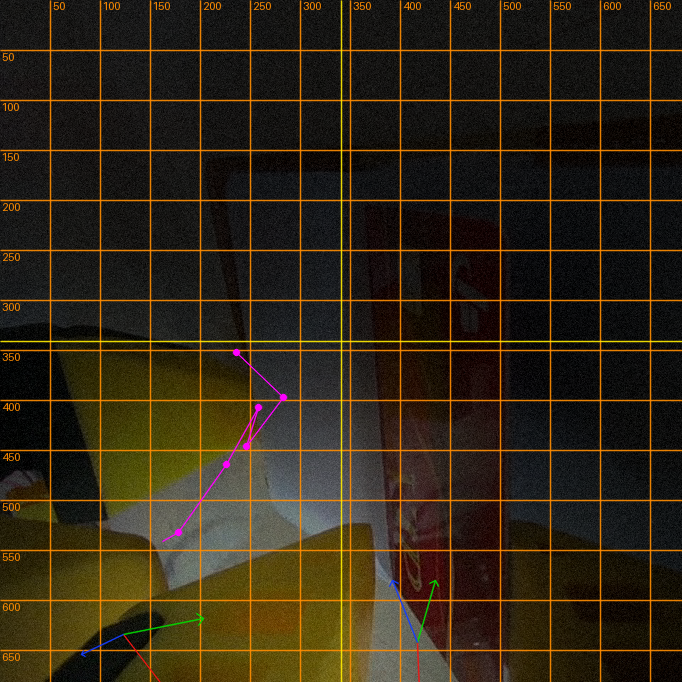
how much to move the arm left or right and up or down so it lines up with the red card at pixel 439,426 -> Right by 0.0 in; up by 0.8 in
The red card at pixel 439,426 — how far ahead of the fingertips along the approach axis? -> Approx. 0.3 in
